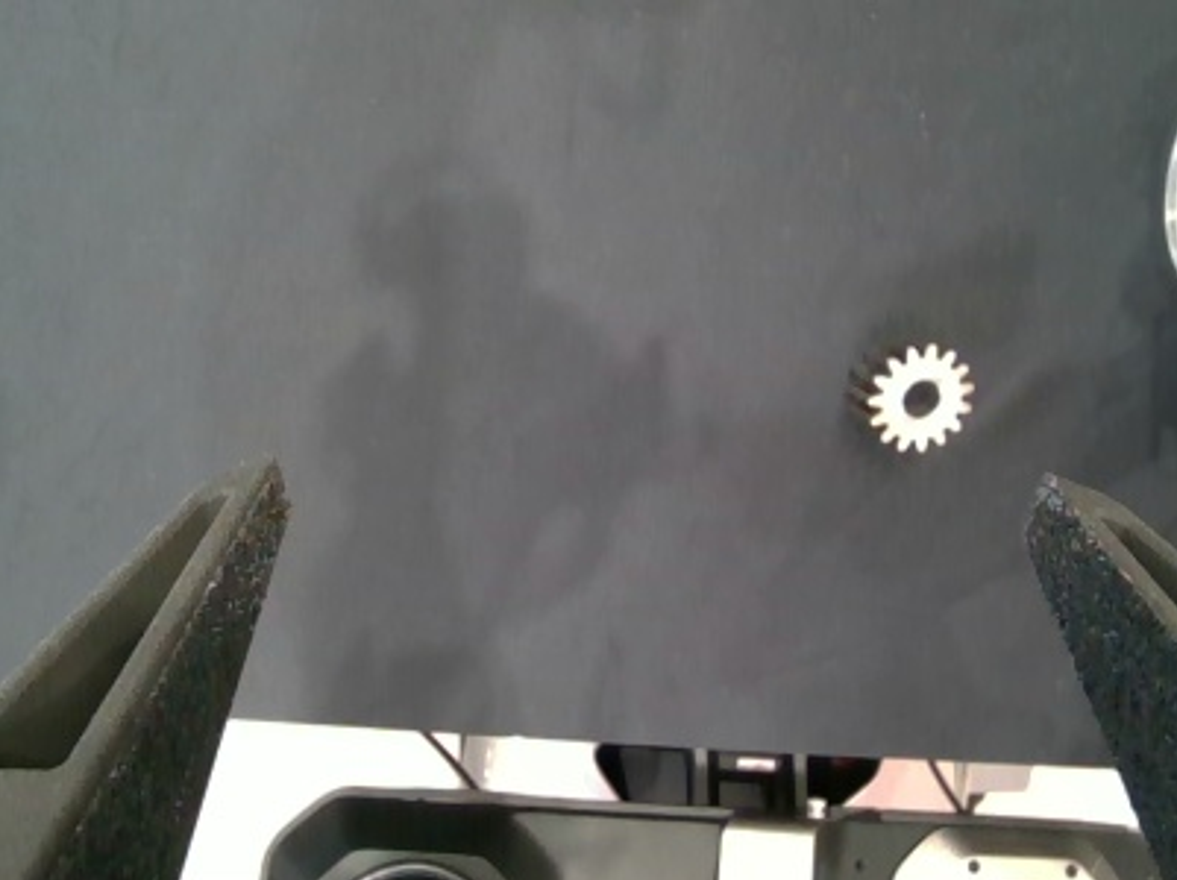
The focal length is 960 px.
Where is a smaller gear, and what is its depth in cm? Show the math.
Pixel: (914, 385)
Edges: (856, 410), (972, 389)
Span in the image = √((972 - 856)² + (410 - 389)²) = 118 px
Physical span ≈ 4.5 cm
Depth = focal length · physical span / span in the image = 960 · 4.5 / 118 = 36.6 cm
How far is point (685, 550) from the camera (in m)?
0.41
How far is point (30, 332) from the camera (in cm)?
35.1
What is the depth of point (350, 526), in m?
0.39
